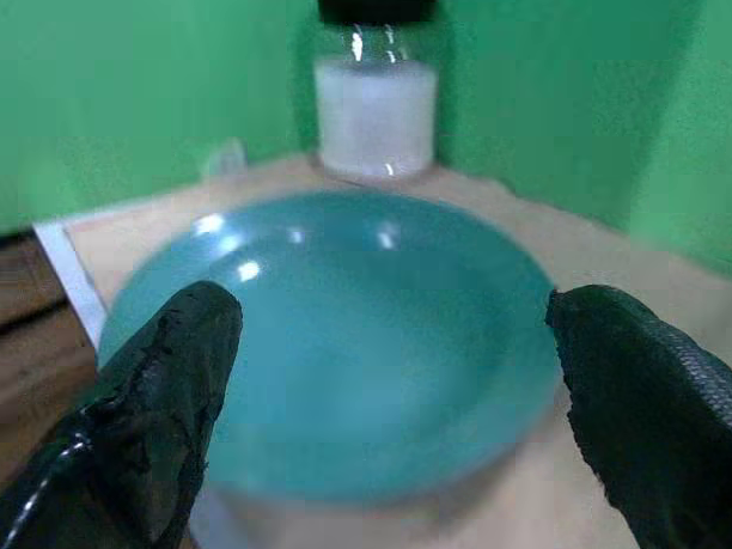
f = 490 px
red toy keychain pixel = not in frame
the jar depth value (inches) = 14.8
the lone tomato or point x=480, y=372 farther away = not in this picture
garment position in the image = not in frame
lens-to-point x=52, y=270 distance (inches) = 12.9
